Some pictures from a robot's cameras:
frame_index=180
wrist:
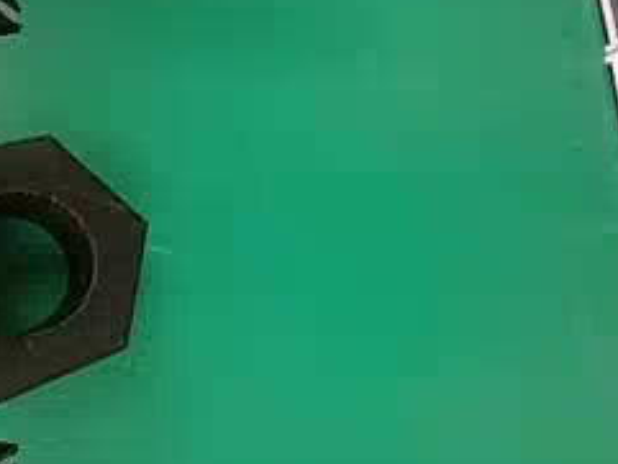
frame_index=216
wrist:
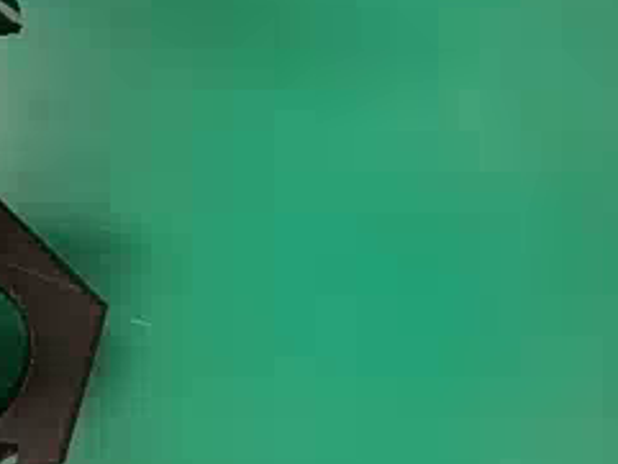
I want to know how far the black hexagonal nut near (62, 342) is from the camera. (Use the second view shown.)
16.9 centimeters
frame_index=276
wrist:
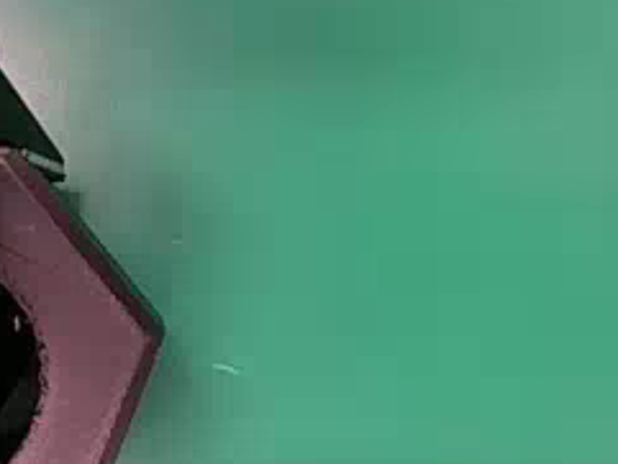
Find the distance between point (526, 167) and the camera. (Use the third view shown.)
22.8 centimeters
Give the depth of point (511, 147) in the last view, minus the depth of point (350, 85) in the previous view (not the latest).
-6.7 centimeters
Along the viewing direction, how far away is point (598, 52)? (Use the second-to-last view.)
41.2 centimeters
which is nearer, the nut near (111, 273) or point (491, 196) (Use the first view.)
The nut near (111, 273)
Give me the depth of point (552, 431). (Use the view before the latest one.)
33.3 centimeters
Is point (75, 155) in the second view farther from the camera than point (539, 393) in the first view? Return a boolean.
False
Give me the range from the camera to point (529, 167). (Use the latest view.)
22.9 centimeters
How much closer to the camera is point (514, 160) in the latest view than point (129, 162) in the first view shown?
3.7 centimeters
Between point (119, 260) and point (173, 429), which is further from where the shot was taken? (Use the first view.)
Point (173, 429)
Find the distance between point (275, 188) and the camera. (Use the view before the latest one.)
26.4 centimeters
